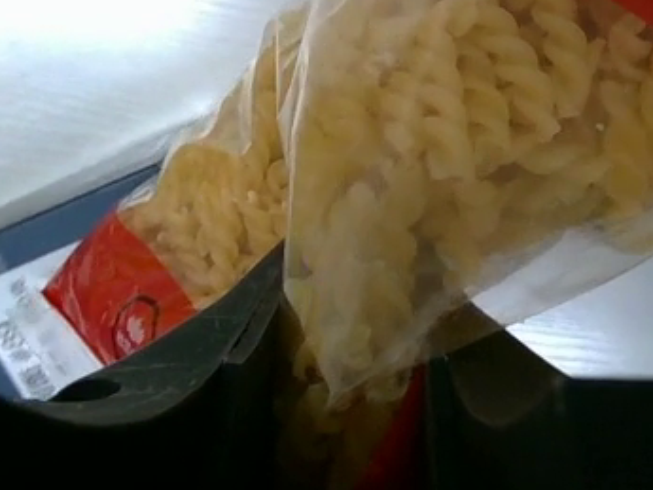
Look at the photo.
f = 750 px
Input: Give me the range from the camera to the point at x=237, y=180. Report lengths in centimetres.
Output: about 14.3 centimetres
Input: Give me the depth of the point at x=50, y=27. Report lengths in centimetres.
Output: about 28.9 centimetres
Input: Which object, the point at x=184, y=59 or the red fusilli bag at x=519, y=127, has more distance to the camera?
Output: the point at x=184, y=59
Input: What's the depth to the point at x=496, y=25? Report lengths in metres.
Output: about 0.096 metres
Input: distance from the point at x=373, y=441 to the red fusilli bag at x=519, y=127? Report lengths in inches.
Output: about 1.7 inches
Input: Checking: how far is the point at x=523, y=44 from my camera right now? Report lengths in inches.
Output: about 3.7 inches
